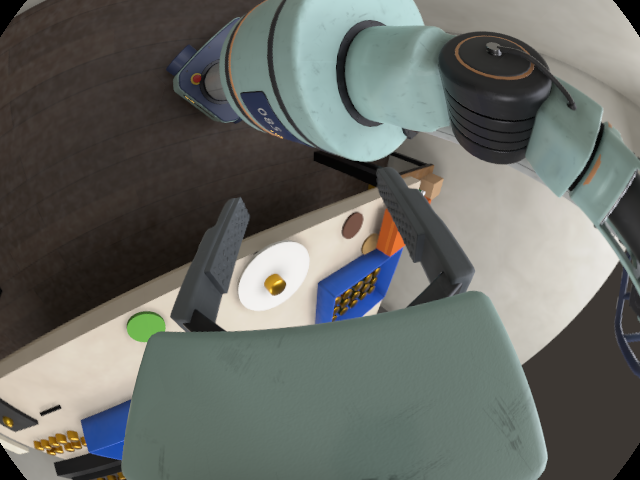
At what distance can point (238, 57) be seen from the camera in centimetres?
26.1

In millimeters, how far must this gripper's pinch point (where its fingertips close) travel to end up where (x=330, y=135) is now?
184

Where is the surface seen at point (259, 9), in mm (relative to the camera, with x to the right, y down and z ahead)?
(-93, -355, 214)

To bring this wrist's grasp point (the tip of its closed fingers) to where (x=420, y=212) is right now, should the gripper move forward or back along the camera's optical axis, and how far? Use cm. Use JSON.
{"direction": "back", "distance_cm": 4.6}

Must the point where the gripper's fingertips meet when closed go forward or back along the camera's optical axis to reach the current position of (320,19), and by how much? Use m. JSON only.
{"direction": "forward", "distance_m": 0.039}

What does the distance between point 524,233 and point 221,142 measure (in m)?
2.28

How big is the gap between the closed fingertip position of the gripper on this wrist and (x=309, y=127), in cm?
18.0

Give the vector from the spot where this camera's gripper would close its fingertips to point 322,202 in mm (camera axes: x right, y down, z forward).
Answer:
(27, -277, 1708)

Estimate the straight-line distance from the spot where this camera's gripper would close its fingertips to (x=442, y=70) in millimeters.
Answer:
186

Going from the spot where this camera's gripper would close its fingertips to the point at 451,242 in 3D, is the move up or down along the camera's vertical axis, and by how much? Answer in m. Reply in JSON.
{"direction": "down", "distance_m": 0.029}

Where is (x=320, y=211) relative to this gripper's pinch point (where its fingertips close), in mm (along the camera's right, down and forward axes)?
(8, -69, 642)

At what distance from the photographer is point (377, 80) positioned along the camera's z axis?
8.15 inches

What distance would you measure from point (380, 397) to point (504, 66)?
0.25 m

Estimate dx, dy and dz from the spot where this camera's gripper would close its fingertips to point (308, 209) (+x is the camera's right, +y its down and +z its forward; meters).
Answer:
(-0.084, -0.210, 1.638)

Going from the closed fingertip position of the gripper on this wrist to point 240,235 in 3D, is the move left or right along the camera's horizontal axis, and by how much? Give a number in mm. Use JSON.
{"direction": "left", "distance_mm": 37}

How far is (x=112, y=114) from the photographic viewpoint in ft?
1.93

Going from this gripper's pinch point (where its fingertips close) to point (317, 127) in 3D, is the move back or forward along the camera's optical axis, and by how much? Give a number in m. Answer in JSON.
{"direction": "forward", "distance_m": 0.127}

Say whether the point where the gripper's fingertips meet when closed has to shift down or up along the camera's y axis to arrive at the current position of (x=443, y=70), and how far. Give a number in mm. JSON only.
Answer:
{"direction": "up", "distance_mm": 135}

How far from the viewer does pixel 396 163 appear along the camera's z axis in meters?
2.13

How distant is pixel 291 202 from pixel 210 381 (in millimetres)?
1617
